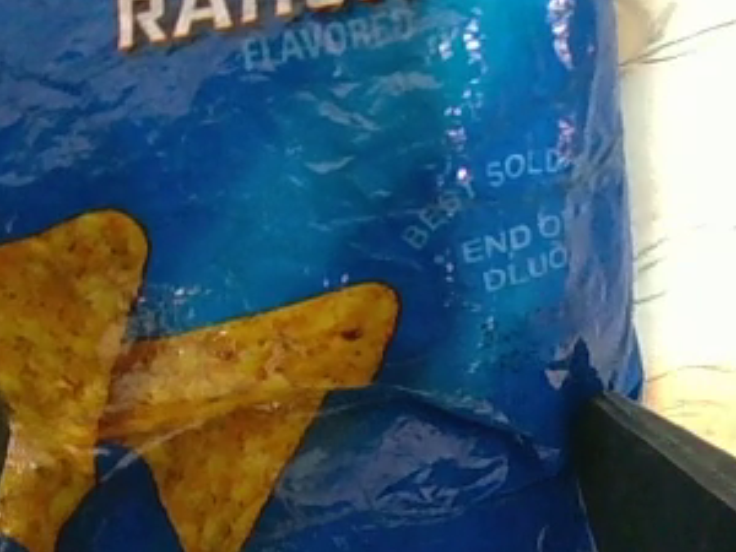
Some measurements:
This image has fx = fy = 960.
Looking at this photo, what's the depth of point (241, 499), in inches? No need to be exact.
5 inches
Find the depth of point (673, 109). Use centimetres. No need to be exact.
14 centimetres
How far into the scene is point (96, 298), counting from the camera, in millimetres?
134 millimetres
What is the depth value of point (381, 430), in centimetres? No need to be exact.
13 centimetres
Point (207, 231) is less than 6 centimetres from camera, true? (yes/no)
No
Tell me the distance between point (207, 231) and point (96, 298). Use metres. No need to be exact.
0.02 metres
